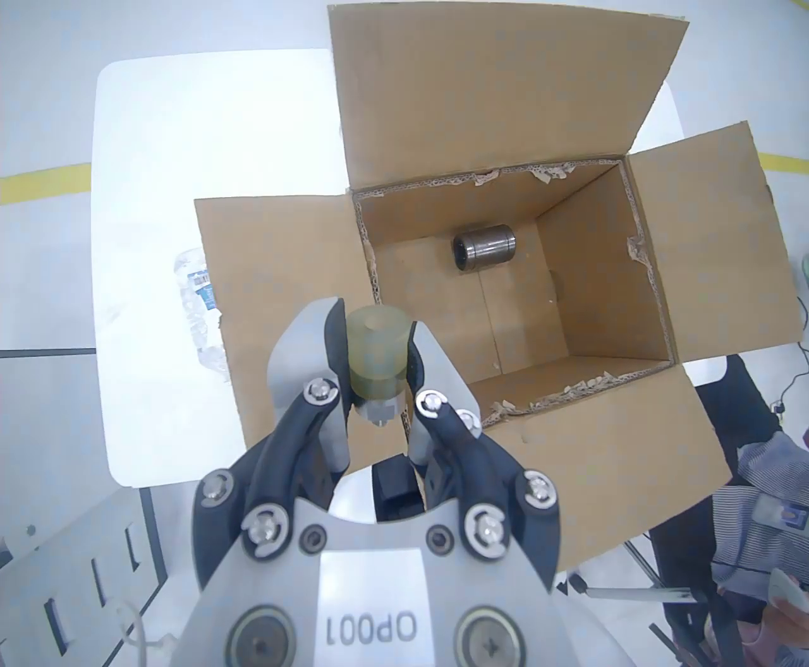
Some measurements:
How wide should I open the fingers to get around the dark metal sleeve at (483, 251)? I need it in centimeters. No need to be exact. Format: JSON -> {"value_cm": 5}
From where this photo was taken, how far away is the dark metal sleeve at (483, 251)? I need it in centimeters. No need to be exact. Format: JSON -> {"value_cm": 39}
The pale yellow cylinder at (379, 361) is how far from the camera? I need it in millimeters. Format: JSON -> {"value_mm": 114}
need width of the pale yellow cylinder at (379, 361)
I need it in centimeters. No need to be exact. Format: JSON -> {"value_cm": 2}
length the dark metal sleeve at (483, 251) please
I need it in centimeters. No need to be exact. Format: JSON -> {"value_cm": 8}
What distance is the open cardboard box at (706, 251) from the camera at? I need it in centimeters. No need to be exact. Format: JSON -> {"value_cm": 28}
